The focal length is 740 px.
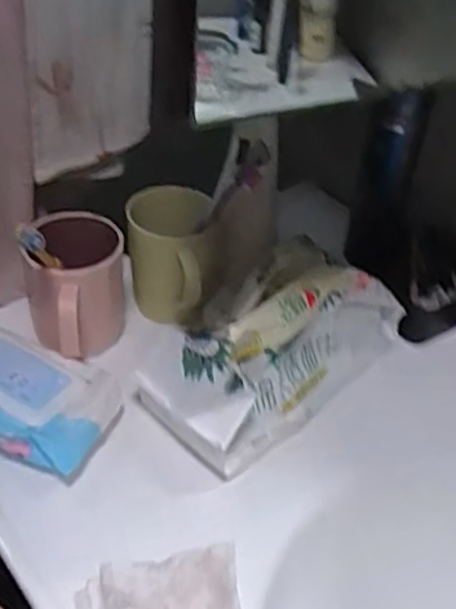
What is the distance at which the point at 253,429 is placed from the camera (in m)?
0.58

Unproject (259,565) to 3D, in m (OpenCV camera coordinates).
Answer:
(0.023, 0.199, 0.574)

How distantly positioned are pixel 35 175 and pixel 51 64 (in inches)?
3.97

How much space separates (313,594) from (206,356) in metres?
0.23

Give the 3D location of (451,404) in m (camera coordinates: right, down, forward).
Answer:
(0.189, 0.084, 0.648)

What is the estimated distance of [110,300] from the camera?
60.7 centimetres

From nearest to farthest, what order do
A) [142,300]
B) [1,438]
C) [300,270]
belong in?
[1,438], [300,270], [142,300]

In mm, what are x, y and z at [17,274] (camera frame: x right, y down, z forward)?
(-200, -28, 689)

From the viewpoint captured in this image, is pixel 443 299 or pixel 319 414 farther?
pixel 443 299

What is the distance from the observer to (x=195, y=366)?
0.55m

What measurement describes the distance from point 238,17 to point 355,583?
3.124ft

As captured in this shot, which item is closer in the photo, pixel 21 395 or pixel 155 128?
pixel 21 395

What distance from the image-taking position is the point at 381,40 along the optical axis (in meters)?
1.14

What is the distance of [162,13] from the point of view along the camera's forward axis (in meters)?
0.61

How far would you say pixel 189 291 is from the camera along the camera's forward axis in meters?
0.63

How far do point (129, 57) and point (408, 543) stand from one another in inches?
18.42

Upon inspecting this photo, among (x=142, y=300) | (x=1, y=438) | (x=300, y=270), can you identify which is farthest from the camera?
(x=142, y=300)

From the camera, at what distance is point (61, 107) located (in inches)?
24.96

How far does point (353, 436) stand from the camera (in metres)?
0.62

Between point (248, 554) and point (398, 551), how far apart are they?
12.9 cm

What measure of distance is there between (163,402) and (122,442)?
0.210 feet

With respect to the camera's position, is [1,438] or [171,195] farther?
[171,195]

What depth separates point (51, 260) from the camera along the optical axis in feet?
1.87
